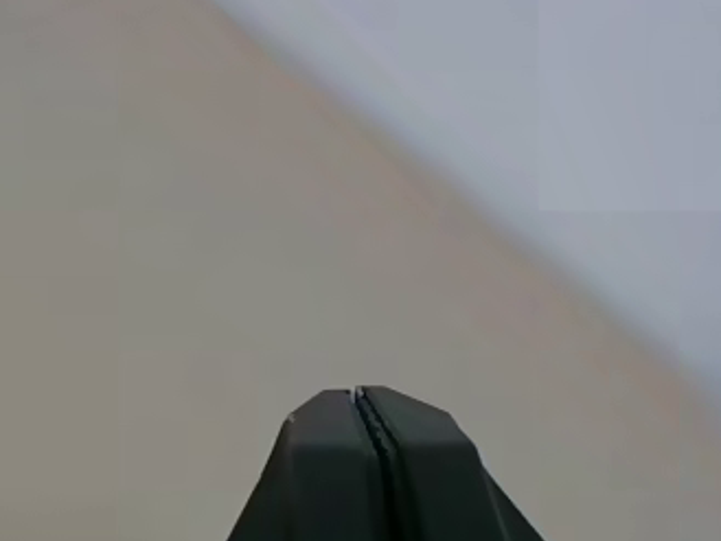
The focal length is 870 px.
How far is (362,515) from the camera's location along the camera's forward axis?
0.069 meters

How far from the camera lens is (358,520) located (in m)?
0.069

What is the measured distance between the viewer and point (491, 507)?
0.071m

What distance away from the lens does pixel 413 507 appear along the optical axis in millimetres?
70

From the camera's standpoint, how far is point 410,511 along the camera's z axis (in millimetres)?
70
